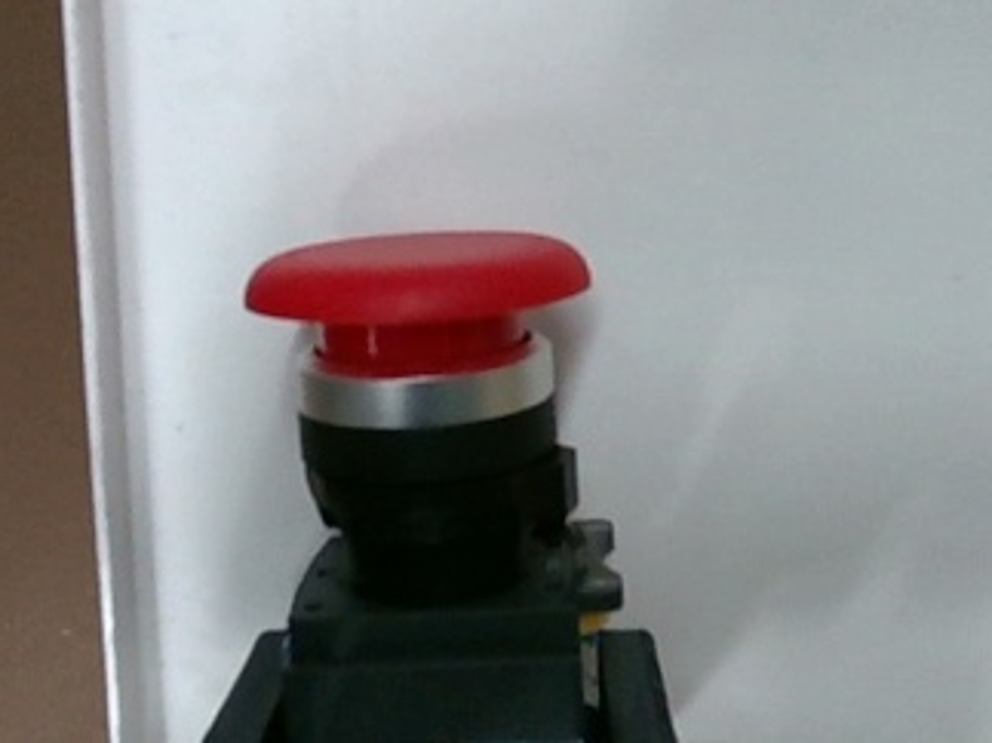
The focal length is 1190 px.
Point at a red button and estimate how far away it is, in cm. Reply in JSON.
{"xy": [406, 302], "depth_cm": 13.2}
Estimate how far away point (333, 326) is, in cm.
13.8
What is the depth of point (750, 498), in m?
0.177
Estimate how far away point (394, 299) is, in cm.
13.2
